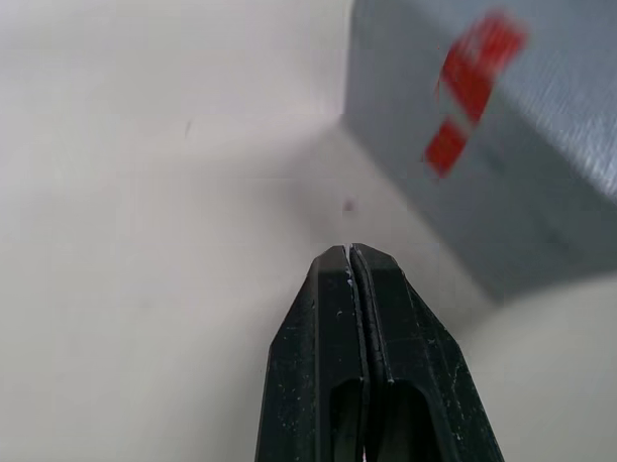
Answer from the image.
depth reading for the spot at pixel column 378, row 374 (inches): 2.3
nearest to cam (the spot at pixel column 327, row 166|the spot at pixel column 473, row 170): spot at pixel column 473, row 170
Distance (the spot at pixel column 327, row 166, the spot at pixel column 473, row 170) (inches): 2.1
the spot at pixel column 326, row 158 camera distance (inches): 5.2
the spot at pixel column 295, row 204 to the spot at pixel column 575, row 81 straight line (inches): 3.1
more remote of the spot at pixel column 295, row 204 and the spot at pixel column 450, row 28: spot at pixel column 295, row 204
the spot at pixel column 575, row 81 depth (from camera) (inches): 2.9
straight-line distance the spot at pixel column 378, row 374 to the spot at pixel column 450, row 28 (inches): 2.7
